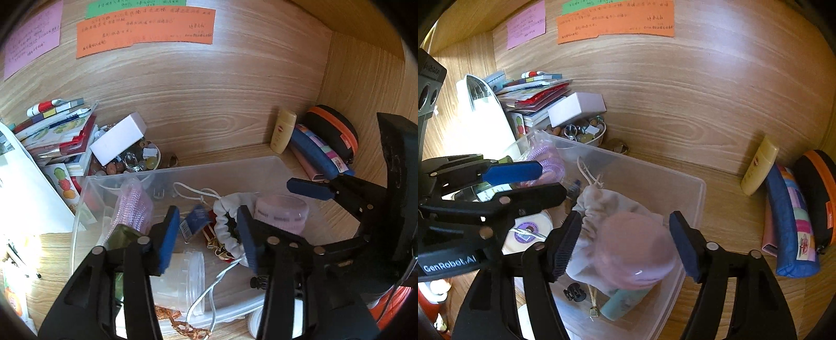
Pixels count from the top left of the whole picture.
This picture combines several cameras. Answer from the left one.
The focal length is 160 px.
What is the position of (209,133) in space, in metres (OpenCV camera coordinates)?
(-0.001, -0.071, 0.309)

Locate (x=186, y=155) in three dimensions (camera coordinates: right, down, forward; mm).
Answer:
(-47, -29, 321)

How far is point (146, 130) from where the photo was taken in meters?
0.254

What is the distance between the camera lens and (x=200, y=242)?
189mm

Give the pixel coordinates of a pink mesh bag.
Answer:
[133, 206]

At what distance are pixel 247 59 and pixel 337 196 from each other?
0.835 ft

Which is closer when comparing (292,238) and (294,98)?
(292,238)

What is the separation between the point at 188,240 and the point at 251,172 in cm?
12.3

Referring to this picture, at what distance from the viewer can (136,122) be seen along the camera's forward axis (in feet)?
0.595

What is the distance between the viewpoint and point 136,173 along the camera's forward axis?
16.7 centimetres

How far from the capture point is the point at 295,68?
0.866 ft

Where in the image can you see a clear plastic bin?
(222, 163)

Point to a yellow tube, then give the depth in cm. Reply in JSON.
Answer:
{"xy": [282, 131], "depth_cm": 31.8}

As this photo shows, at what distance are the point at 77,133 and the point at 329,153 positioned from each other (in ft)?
1.342

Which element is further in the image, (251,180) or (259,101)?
(259,101)

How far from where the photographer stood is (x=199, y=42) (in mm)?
187

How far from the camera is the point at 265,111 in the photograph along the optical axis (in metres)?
0.323

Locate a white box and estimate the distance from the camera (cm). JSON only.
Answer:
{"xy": [117, 139], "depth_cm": 17.4}

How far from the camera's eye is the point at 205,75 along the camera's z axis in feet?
0.755

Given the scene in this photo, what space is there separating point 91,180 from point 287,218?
0.217m

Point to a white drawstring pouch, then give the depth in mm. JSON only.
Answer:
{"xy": [227, 209], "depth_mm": 158}

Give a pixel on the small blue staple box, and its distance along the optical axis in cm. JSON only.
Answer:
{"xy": [194, 225], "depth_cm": 17.4}

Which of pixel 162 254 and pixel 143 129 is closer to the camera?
pixel 162 254
